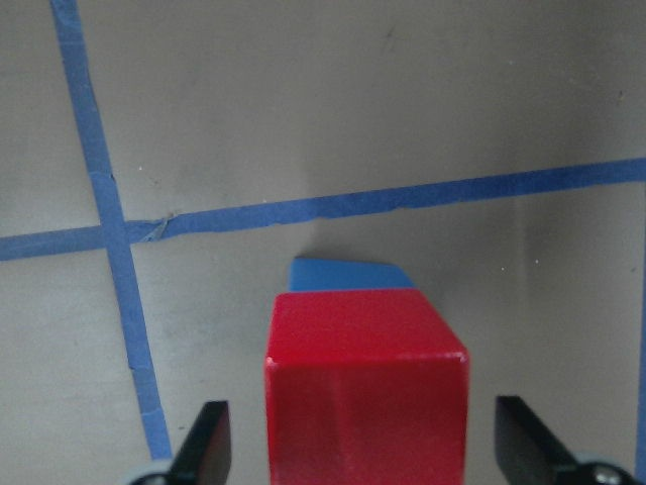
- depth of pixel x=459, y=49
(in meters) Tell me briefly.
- Pixel x=459, y=49 sits 0.190 m from the camera.
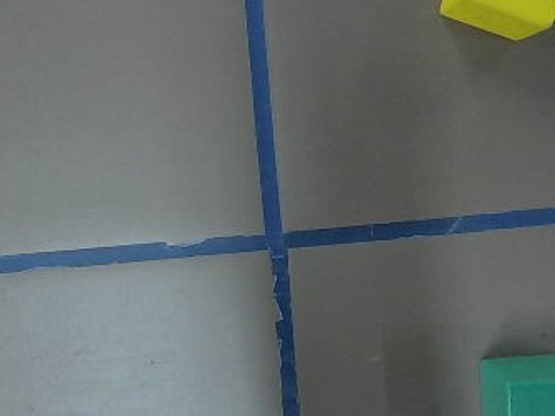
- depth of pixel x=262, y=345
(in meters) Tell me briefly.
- Pixel x=262, y=345 sits 0.446 m from the camera.
